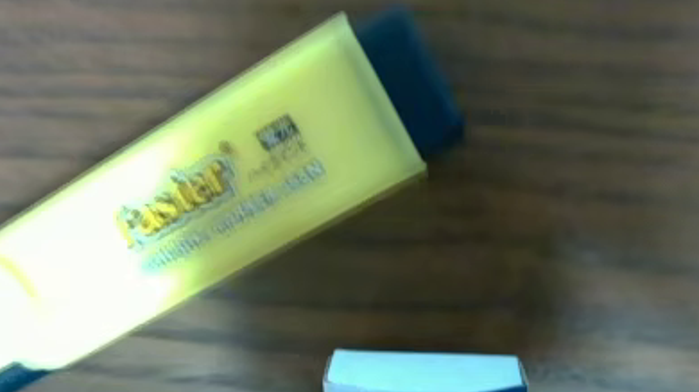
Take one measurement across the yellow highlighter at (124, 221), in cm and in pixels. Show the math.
True span: about 2.5 cm
Edge pixels: (95, 167), (170, 307)
Apparent span = sqrt((170 - 95)^2 + (307 - 167)^2) = 159 px
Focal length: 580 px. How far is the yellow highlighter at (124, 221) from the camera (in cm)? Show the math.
Distance = focal length * true span / apparent span = 580 * 2.5 / 159 = 9.1 cm
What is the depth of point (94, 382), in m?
0.11
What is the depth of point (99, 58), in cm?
9.8
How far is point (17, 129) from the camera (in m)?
0.10
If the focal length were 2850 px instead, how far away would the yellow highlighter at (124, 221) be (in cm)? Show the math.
Distance = focal length * true span / apparent span = 2850 * 2.5 / 159 = 44.8 cm
